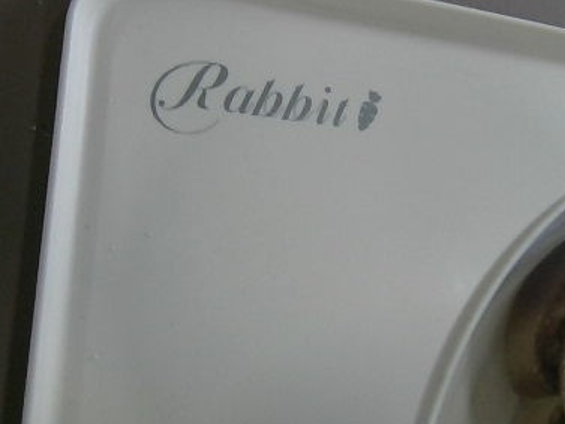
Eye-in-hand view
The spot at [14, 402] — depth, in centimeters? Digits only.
22.6
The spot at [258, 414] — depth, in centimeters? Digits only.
24.5
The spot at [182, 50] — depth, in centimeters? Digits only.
25.6
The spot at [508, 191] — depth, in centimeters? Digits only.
28.8
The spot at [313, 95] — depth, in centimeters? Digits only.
26.8
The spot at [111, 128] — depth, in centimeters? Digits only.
24.4
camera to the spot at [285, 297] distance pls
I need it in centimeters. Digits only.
25.4
